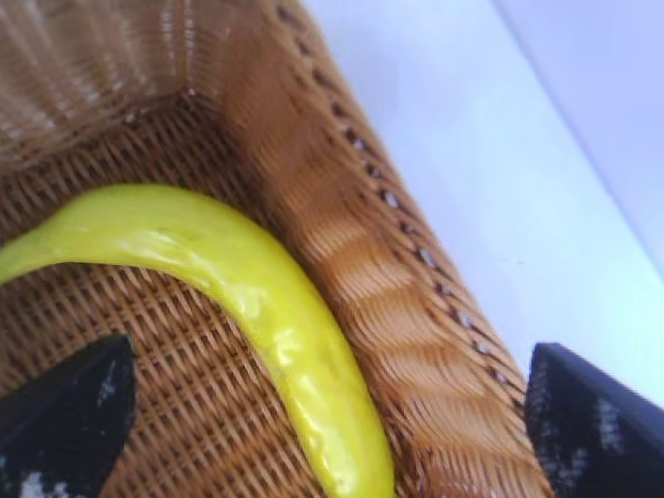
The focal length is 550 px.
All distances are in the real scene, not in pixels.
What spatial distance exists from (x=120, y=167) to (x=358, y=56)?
0.408 ft

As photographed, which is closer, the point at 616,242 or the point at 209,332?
the point at 209,332

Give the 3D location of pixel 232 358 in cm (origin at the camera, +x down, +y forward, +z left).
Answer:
(4.7, 23.6, 4.2)

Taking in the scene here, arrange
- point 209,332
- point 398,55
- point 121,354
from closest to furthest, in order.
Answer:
point 121,354 < point 209,332 < point 398,55

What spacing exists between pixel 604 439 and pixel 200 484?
0.589 ft

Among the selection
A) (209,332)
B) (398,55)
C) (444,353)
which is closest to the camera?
(444,353)

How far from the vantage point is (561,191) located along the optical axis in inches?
11.60

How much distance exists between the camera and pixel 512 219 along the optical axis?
285 mm

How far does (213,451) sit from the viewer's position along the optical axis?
231mm

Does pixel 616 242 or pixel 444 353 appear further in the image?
pixel 616 242

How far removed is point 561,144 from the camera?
29.7cm

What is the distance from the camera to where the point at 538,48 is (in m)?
0.298

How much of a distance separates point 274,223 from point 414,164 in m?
0.079

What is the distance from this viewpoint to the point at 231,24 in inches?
7.72

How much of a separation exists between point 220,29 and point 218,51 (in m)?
0.012

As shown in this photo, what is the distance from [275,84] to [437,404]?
137mm

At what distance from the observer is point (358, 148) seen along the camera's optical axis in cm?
18.1

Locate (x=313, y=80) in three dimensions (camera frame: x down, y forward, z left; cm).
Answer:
(-5.6, 18.1, 0.6)

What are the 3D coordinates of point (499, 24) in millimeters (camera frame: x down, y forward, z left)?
(-120, 292, -90)

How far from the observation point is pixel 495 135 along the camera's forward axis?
0.286m

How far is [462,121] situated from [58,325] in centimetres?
20.9

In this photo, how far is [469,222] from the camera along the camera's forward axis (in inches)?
10.94
